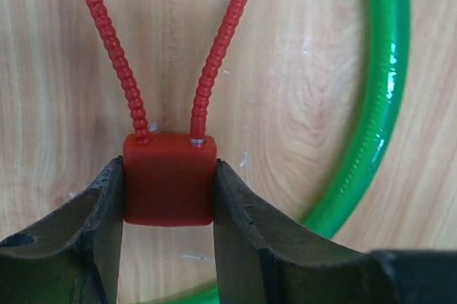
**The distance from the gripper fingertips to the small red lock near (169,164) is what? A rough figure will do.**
approximately 2cm

